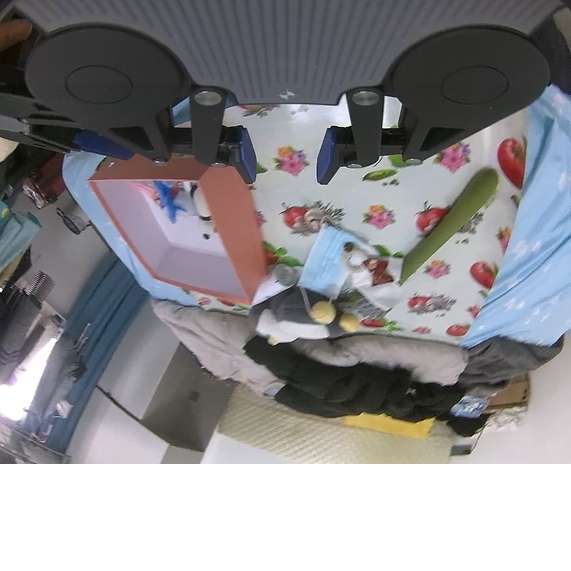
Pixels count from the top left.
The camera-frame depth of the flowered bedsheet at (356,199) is 0.44 m.
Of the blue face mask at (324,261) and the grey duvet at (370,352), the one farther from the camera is the grey duvet.
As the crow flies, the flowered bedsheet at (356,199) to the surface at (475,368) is 0.80 m.
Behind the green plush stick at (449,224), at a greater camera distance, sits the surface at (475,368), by 0.31 m.
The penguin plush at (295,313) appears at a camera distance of 0.61 m.
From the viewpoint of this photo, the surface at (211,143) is 0.09 m away.
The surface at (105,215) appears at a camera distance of 0.77 m.
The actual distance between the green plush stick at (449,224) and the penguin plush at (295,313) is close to 0.39 m.
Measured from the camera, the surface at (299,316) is 0.60 m away.
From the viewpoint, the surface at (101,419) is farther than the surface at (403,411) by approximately 0.81 m.
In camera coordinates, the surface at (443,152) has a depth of 0.32 m.
